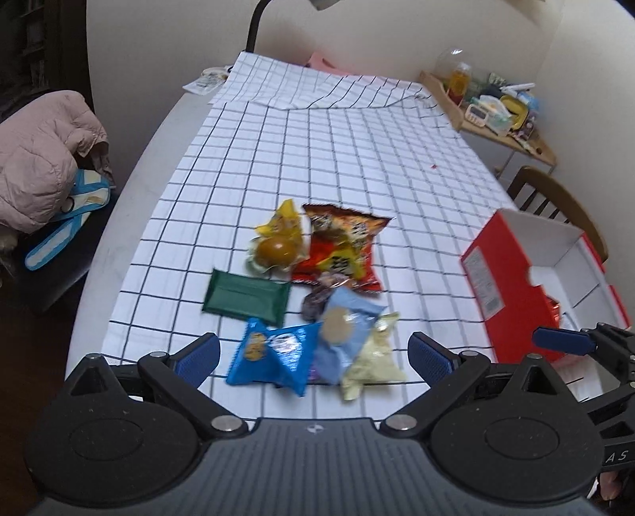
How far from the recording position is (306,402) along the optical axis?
254 millimetres

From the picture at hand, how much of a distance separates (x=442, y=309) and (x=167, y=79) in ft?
3.61

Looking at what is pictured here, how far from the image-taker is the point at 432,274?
38.5 centimetres

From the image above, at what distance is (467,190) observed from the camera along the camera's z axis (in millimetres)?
560

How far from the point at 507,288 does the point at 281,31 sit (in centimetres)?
99.4

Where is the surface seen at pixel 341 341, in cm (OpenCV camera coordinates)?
(2.4, 6.7, 25.2)

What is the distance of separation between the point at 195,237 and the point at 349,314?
0.697 ft

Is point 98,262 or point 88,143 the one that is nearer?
point 98,262

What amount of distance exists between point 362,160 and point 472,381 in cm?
51.8

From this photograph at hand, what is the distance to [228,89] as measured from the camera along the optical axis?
0.64m

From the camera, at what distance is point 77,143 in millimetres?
622

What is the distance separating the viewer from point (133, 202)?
0.36m

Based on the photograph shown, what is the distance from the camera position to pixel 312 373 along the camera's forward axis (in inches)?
9.95

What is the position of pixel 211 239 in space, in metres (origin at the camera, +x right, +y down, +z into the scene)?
(-0.126, -0.030, 0.348)

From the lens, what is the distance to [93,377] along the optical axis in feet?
0.23

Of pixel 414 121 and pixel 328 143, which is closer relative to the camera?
pixel 328 143

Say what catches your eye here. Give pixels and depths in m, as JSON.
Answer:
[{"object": "checked tablecloth", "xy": [357, 131], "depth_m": 0.615}, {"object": "green flat packet", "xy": [246, 295], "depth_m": 0.298}, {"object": "brown round sweet", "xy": [278, 242], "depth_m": 0.325}, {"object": "small dark wrapped sweet", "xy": [313, 303], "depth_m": 0.284}, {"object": "red box", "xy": [512, 278], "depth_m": 0.305}, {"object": "light blue packet", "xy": [345, 333], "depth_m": 0.253}]

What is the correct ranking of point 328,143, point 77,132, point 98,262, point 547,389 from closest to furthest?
point 547,389 → point 98,262 → point 328,143 → point 77,132
